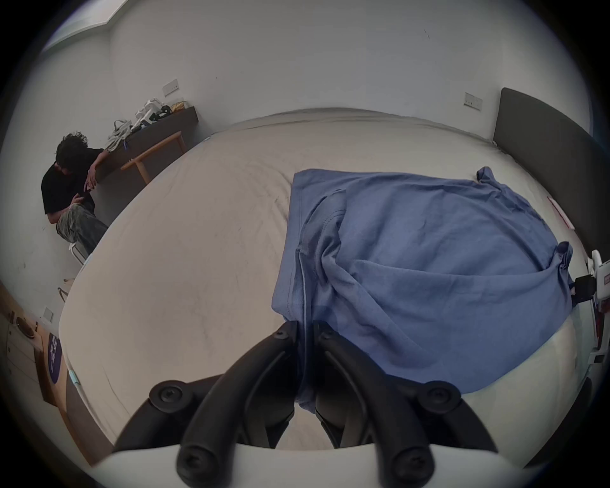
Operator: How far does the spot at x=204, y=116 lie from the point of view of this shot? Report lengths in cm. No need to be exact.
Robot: 101 cm
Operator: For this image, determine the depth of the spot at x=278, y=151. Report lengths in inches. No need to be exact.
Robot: 19 in
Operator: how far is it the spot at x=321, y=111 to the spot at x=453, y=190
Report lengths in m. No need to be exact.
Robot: 0.94 m
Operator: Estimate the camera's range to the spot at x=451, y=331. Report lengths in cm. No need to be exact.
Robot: 13 cm
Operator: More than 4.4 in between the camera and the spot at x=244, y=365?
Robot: No
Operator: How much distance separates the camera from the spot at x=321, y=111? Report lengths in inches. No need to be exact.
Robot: 34 in
